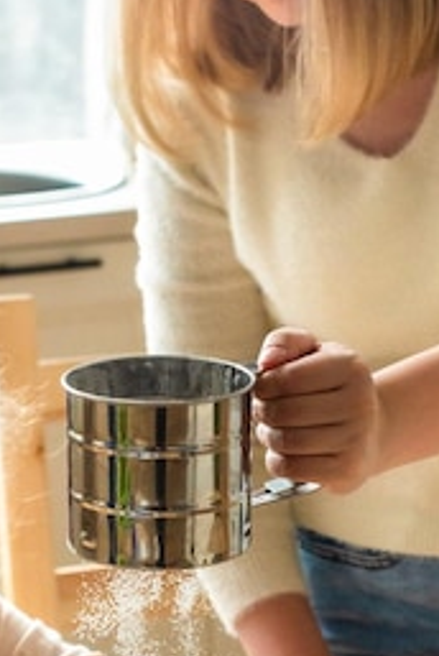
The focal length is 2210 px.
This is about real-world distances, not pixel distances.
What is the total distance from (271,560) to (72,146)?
1.87m

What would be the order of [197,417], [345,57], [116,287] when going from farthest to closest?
1. [116,287]
2. [345,57]
3. [197,417]

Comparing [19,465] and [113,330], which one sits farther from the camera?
[113,330]

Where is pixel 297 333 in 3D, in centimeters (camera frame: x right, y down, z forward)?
(5, 0, 132)

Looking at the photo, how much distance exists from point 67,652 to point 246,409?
0.46m

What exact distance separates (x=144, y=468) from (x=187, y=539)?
0.05m

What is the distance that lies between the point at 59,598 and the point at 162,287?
0.94 feet

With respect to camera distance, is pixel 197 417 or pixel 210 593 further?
pixel 210 593

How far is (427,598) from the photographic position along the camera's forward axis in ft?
5.73

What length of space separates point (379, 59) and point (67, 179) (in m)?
1.68

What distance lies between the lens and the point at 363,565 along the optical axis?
1775mm

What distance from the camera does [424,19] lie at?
1.63 meters

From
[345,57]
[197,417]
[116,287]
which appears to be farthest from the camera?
[116,287]

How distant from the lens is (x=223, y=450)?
117cm

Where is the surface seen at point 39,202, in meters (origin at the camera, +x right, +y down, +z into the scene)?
(-0.24, -0.17, 3.01)

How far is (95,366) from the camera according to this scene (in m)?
1.22

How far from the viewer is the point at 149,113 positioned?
176 centimetres

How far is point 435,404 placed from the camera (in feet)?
4.59

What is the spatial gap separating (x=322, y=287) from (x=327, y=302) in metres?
0.01

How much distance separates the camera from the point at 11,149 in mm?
3521

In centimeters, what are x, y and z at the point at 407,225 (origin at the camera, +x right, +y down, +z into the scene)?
(14, -8, 171)

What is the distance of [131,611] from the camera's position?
53.3 inches
